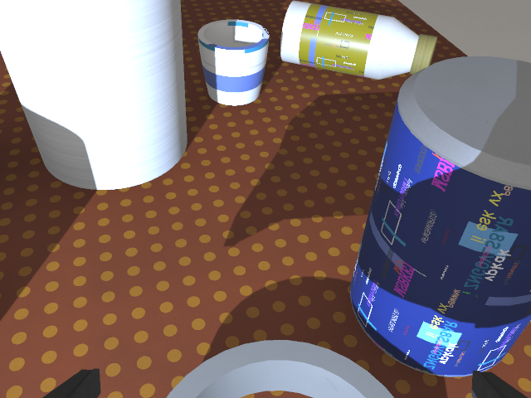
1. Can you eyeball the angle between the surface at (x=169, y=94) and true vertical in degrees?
2 degrees
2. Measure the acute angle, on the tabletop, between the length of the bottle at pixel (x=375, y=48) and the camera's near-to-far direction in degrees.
73 degrees
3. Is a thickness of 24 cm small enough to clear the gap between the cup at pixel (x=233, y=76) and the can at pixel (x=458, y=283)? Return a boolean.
False
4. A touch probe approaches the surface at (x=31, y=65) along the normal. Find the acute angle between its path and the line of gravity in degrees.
88 degrees
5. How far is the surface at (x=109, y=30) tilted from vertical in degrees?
2 degrees
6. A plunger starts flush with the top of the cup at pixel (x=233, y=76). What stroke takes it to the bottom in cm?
4 cm
